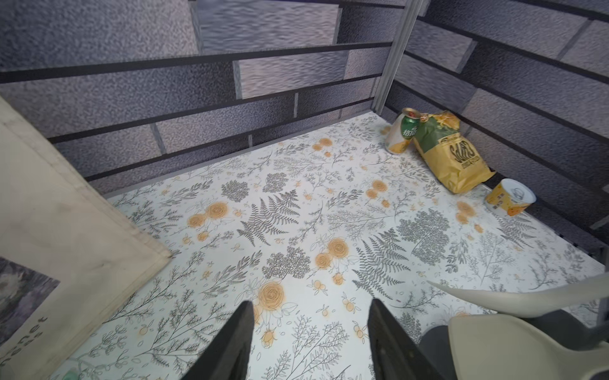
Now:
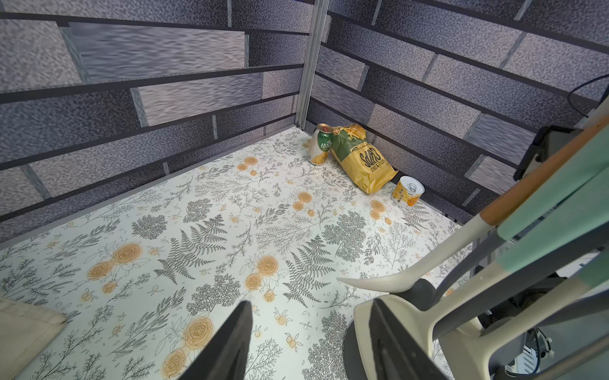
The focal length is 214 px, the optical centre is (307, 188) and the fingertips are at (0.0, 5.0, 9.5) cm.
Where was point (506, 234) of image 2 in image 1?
out of view
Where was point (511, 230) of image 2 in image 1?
out of view
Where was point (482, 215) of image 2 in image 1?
out of view
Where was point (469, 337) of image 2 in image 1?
out of view
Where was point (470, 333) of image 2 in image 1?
out of view
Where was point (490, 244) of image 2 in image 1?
out of view
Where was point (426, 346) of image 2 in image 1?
out of view
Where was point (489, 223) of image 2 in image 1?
out of view
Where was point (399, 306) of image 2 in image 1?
[523, 332]
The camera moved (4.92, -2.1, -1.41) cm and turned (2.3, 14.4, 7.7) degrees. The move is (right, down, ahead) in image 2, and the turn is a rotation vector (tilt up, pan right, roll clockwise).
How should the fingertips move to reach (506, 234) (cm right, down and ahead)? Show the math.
In image 1: out of view, so can't triangulate
Depth by eye ≈ 16.5 cm
Right of the camera ≈ 15.3 cm
Down from the camera ≈ 3.3 cm
Offset = (right, down, depth) − fingertips = (15.3, 3.3, 16.5) − (0.0, 5.0, 9.5) = (15.3, -1.7, 7.0) cm
Is that point where the fingertips would close? no
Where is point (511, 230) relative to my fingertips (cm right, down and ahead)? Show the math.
In image 1: out of view, so can't triangulate
Depth by eye ≈ 16.2 cm
Right of the camera ≈ 15.5 cm
Down from the camera ≈ 3.0 cm
Offset = (right, down, depth) − fingertips = (15.5, 3.0, 16.2) − (0.0, 5.0, 9.5) = (15.5, -2.0, 6.7) cm
Is that point where the fingertips would close? no
